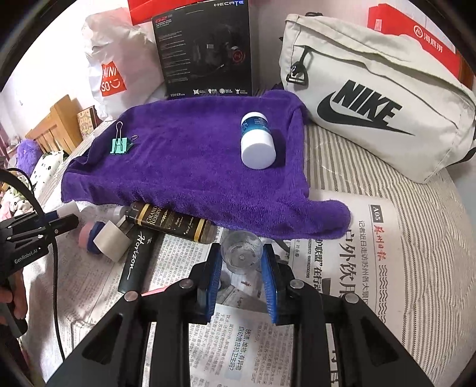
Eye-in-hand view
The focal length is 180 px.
the black Horizon tube seen at (135, 259) camera distance	13 centimeters
the dark Grand Reserve bottle seen at (170, 222) real width	2 centimeters
viewer distance to the dark Grand Reserve bottle seen at (170, 222)	15 centimeters
